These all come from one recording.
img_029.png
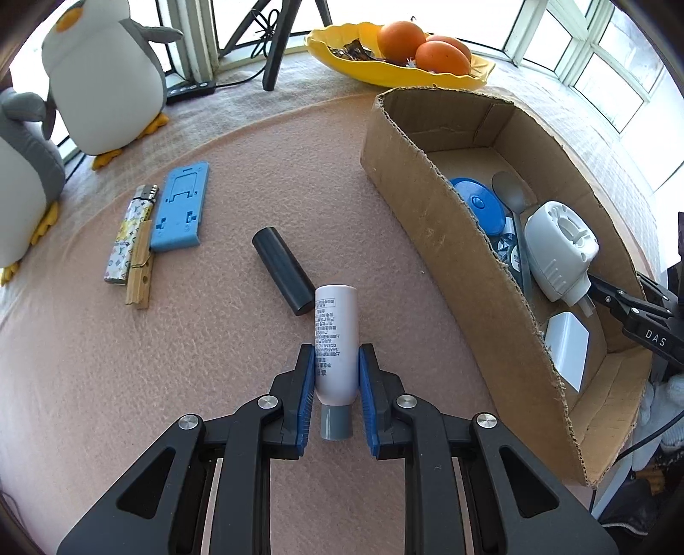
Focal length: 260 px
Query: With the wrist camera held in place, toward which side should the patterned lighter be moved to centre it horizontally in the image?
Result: right
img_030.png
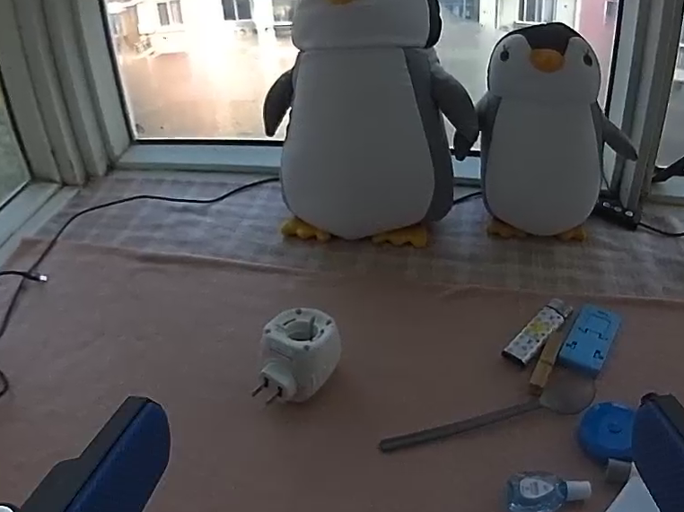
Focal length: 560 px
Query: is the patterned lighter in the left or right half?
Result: right
